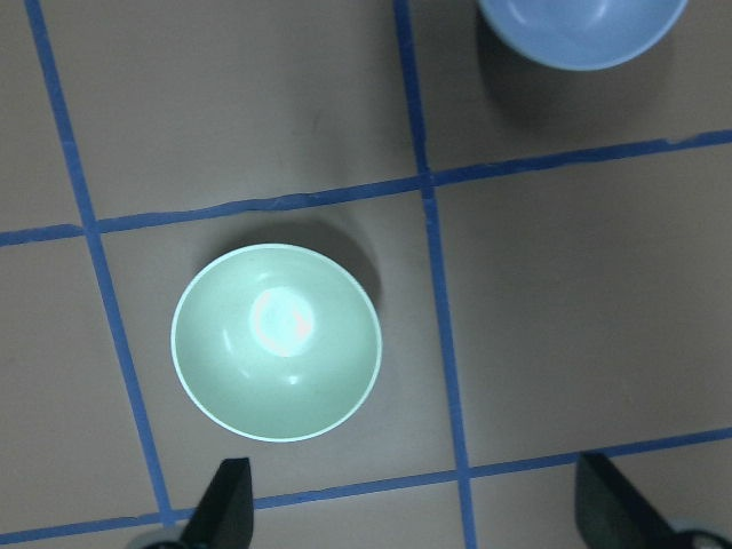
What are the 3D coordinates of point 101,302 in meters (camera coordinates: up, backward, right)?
(-0.019, -0.389, -0.197)

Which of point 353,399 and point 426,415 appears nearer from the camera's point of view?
point 353,399

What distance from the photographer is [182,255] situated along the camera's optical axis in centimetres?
38.5

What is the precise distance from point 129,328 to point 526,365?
30.4 centimetres

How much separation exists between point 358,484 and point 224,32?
354 millimetres

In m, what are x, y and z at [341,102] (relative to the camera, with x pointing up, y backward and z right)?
(0.121, -0.367, -0.019)

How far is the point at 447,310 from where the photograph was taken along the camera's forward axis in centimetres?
40.4

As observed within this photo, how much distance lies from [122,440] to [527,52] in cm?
40.1

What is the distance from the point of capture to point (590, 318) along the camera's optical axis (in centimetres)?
41.1

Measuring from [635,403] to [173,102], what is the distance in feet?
1.373

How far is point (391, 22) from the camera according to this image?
0.357 metres

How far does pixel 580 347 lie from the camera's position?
41.6 centimetres

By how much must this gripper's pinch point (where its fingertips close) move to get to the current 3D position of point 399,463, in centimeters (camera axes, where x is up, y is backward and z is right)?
(-9.5, -27.0, 1.2)

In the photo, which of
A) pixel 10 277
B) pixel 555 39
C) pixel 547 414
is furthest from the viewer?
pixel 547 414

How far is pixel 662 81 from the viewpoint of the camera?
375mm

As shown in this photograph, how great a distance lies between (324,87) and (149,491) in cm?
34.1

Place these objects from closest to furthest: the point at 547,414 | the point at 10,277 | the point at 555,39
the point at 555,39
the point at 10,277
the point at 547,414

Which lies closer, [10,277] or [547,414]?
[10,277]

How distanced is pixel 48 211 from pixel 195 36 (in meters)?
0.160

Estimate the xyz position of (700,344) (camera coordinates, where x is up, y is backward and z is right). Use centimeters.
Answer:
(-5.4, -42.0, 26.3)

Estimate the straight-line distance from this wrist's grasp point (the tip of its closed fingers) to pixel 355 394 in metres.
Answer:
0.205

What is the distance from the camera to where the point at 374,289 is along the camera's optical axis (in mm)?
398

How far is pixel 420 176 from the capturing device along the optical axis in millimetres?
381

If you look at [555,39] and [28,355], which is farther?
[28,355]

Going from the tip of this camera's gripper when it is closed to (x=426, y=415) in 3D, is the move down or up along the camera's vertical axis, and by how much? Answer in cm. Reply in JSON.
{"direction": "down", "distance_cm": 5.3}

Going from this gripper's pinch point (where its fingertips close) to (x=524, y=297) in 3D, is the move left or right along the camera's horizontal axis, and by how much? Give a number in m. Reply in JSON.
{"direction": "right", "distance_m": 0.106}

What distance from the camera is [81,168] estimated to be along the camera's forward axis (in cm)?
36.8
